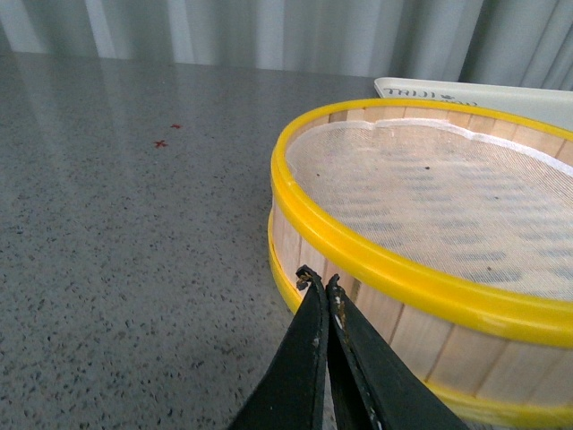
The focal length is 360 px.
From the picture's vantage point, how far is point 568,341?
0.370 ft

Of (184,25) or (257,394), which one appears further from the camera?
(184,25)

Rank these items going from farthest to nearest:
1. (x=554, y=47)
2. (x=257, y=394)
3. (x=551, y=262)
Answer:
(x=554, y=47), (x=551, y=262), (x=257, y=394)

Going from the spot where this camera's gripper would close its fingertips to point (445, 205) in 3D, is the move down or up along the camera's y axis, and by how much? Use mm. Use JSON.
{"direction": "up", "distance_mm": 31}

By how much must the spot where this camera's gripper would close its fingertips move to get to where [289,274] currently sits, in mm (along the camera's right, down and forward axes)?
(-7, 6, 79)

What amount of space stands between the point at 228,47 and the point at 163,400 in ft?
2.063

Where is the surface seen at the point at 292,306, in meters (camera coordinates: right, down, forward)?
(0.003, 0.044, 0.183)

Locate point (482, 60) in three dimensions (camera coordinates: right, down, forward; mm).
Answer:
(346, -282, 624)

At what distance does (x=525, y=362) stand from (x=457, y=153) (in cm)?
20.3

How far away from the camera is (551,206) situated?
0.767ft

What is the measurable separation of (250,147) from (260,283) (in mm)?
189

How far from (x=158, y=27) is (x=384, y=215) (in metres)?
0.608

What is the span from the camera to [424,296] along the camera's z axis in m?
0.120

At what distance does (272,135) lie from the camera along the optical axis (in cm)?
38.3

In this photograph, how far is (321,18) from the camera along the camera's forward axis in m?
0.607

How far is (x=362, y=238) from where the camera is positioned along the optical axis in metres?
0.133

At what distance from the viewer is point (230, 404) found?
145 millimetres

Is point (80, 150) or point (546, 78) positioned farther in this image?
point (546, 78)

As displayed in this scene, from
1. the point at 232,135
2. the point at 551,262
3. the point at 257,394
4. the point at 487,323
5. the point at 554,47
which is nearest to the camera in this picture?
the point at 257,394

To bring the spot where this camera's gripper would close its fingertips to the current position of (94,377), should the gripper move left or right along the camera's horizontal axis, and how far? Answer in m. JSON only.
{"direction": "left", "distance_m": 0.091}

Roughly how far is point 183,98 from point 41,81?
0.227 meters

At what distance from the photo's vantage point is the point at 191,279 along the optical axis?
0.665 ft

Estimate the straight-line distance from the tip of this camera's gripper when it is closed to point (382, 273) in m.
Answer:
0.036

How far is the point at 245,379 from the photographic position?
155 millimetres

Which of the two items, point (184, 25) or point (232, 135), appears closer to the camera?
point (232, 135)

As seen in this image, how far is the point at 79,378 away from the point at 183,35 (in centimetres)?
60.5

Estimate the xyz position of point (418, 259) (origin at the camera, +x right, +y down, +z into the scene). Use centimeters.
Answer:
(6.8, 2.0, 18.4)
